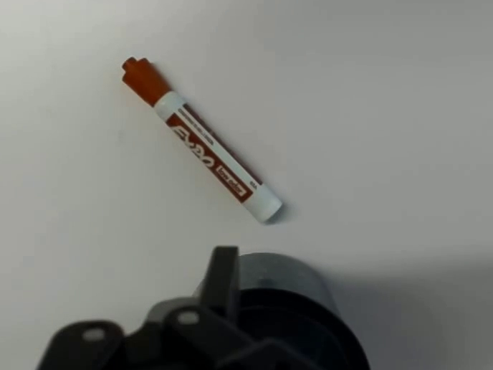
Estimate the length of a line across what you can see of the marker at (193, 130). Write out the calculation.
Physical size: about 12.2 cm
Edge pixels: (126, 61), (273, 213)
Size in the image = sqrt((273 - 126)^2 + (213 - 61)^2) = 211 px
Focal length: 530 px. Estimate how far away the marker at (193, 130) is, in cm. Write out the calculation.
Distance = focal length * physical size / size in the image = 530 * 12.2 / 211 = 30.6 cm
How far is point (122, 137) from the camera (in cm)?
31.2
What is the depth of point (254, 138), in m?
0.315
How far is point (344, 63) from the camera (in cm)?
31.1
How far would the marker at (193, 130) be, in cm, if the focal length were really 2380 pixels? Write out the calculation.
Distance = focal length * physical size / size in the image = 2380 * 12.2 / 211 = 137.6 cm
